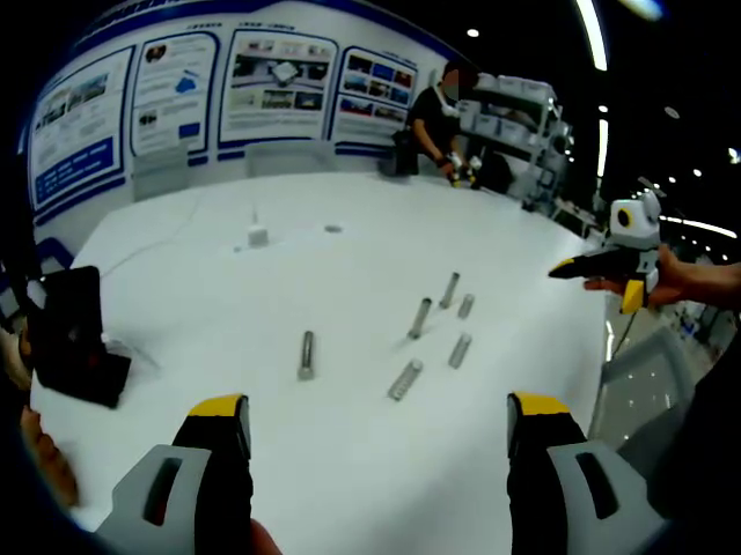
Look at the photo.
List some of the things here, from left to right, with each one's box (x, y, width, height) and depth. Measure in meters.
- gray chair: [245, 140, 92, 38], 0.962 m
- metal bolt: [298, 331, 17, 49], 0.227 m
- blue white poster: [330, 47, 87, 99], 1.911 m
- metal bolt: [408, 298, 24, 42], 0.296 m
- white storage bin: [458, 101, 22, 31], 2.128 m
- small white box: [475, 113, 25, 25], 2.047 m
- white storage bin: [499, 119, 30, 27], 1.881 m

